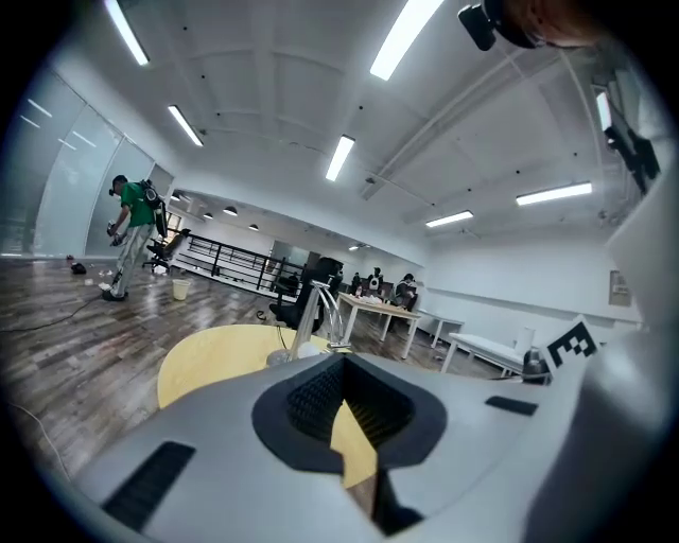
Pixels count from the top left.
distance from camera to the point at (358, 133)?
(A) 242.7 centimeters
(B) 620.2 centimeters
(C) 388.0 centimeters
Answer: A
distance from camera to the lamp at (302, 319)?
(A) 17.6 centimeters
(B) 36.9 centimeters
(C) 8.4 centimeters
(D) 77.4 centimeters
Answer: B
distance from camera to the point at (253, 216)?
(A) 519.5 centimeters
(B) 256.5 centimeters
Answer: A
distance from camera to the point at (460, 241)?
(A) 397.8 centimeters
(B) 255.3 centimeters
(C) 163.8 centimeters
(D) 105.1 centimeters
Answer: A
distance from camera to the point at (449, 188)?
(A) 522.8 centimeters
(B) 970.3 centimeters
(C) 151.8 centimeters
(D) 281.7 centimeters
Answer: D
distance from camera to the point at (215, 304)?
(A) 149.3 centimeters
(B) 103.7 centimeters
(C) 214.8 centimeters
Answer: C
